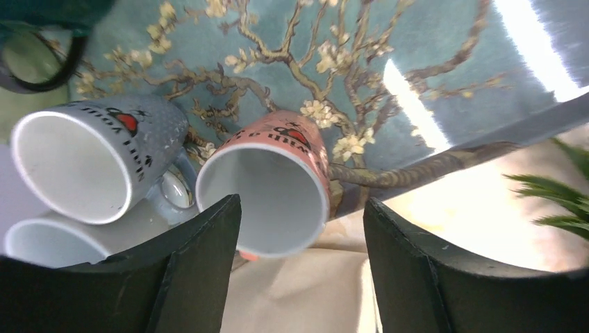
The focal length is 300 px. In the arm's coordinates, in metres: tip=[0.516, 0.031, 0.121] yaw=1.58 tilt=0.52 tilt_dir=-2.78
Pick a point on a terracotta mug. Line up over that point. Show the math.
Terracotta mug: pixel (280, 143)
Spot straight below the gripper: (322, 150)
Gap right in the image: about -0.009 m
Gap up in the image: about 0.032 m
Image right, in the arm's axes = (cos(yaw), sin(yaw)) = (cos(1.58), sin(1.58)) = (-0.009, 1.000)
Image up, in the arm's axes = (-sin(yaw), cos(yaw)) = (-1.000, -0.009)
Move = gap right * image right + gap up * image up = -0.009 * (-0.009, 1.000) + 0.032 * (-1.000, -0.009) = (-0.032, -0.009) m
Goal = tip + move = (0.516, 0.031) + (-0.032, -0.009) = (0.484, 0.022) m
Length of the move = sqrt((-0.032)^2 + (-0.009)^2) = 0.033 m
Lined up before moving (within 0.02 m)? 0.033 >= 0.02, so no
